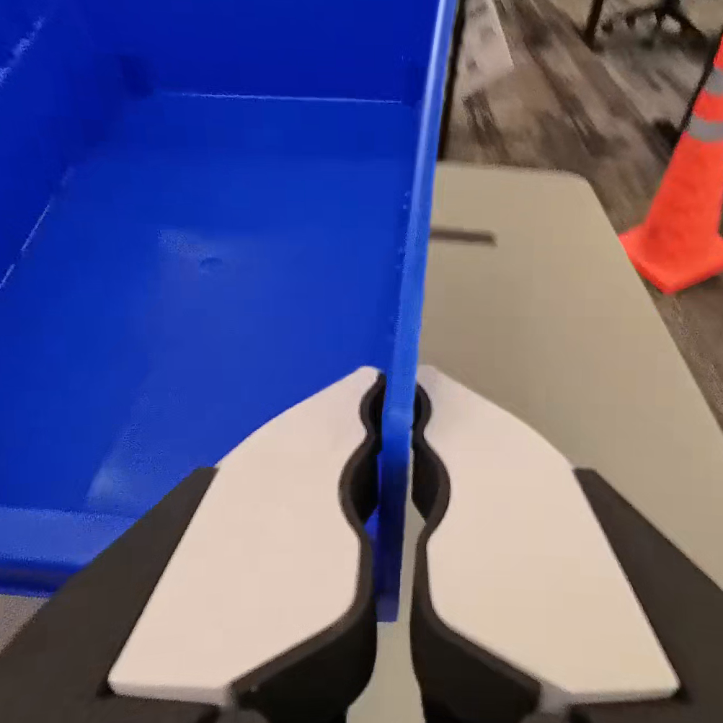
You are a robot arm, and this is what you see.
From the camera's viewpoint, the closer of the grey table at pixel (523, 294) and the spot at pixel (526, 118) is the grey table at pixel (523, 294).
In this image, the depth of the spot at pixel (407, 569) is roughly 30.5 centimeters.
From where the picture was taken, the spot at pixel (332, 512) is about 8.5 centimeters away.
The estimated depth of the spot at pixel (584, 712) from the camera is 5.7 centimeters.
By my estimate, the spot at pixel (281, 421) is 10.7 centimeters from the camera.
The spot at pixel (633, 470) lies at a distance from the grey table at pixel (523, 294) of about 19.9 centimeters.
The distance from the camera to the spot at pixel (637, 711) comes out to 5.6 centimeters.
